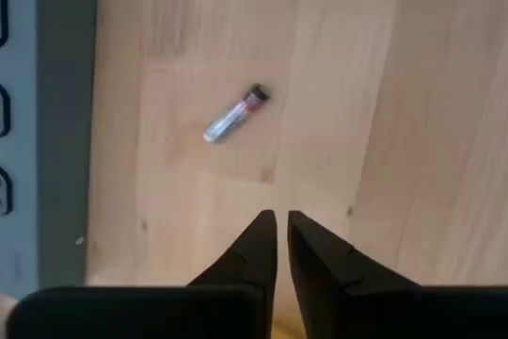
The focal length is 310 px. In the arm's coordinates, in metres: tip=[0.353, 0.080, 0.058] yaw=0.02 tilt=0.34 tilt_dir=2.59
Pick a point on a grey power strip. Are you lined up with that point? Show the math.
Grey power strip: at (24, 40)
Spot straight below the gripper: (310, 188)
Error right in the picture ≈ -0.147 m
Error up in the picture ≈ 0.081 m
Picture right, in the arm's axes = (cos(yaw), sin(yaw)) = (cos(0.02), sin(0.02)) = (1.000, 0.020)
Picture up, in the arm's axes = (-sin(yaw), cos(yaw)) = (-0.020, 1.000)
Move = error right · picture right + error up · picture up = -0.147 · (1.000, 0.020) + 0.081 · (-0.020, 1.000) = (-0.149, 0.078) m
Target = tip + move = (0.353, 0.080) + (-0.149, 0.078) = (0.204, 0.158) m
Length of the move = √((-0.149)² + 0.078²) = 0.168 m
Lined up (within 0.02 m)? 0.168 ≥ 0.02, so no
